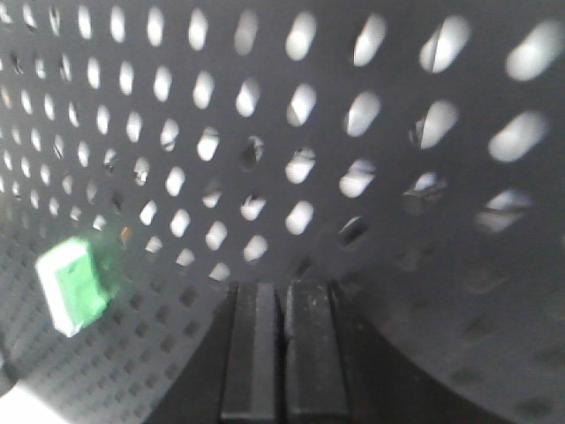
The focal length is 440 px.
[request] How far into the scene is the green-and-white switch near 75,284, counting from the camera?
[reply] 18.3 centimeters
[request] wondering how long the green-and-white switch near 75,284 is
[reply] 3.8 centimeters
